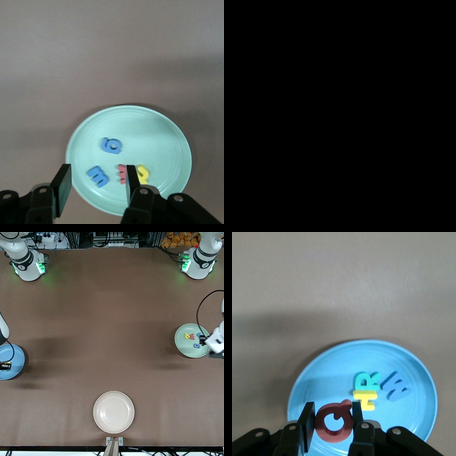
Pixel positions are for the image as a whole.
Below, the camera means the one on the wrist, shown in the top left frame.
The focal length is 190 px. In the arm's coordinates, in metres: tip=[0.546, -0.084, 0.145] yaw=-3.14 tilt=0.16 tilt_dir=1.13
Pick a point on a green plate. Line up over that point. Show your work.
Green plate: at (157, 131)
Where the gripper would land: (109, 125)
Offset right in the image ≈ 0.078 m
Offset up in the image ≈ -0.010 m
Image right, in the arm's axes = (cos(yaw), sin(yaw)) = (cos(-3.14), sin(-3.14)) = (-1.000, -0.002)
Image up, in the arm's axes = (-sin(yaw), cos(yaw)) = (0.002, -1.000)
Move = offset right · image right + offset up · image up = 0.078 · (-1.000, -0.002) + (-0.010) · (0.002, -1.000) = (-0.078, 0.010) m
New position = tip + move = (0.546, -0.084) + (-0.078, 0.010) = (0.468, -0.074) m
Length of the move = √((-0.078)² + 0.010²) = 0.079 m
Lined up before the move (within 0.02 m)? 0.079 ≥ 0.02, so no
